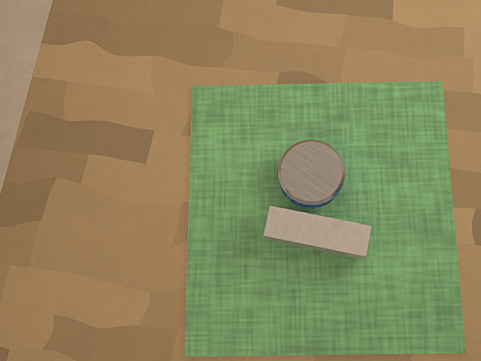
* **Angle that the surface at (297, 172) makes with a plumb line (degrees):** 90
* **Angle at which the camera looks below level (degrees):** 76
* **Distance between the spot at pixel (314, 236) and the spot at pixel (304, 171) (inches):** 3
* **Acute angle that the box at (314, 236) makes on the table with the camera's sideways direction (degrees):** 13
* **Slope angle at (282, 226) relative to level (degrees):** 0
